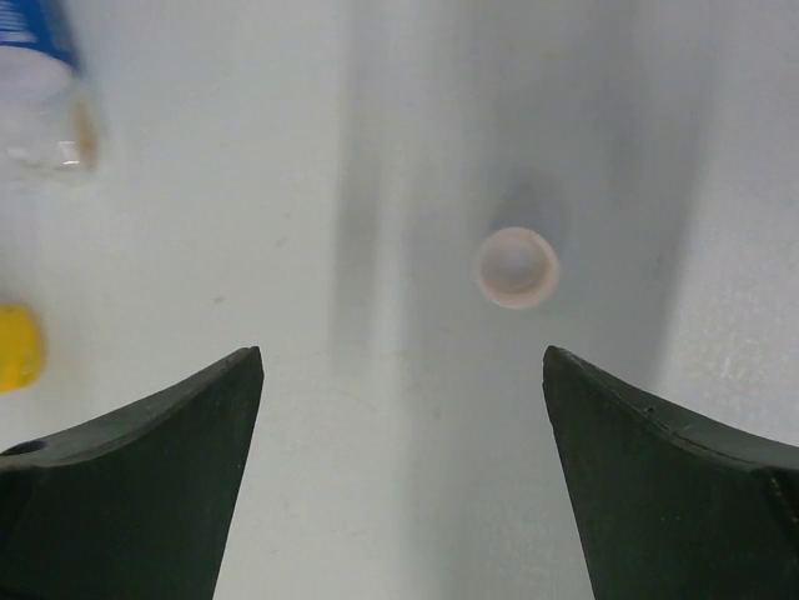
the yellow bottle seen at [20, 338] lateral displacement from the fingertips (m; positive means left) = +0.283
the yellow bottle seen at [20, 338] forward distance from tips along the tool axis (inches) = 4.9
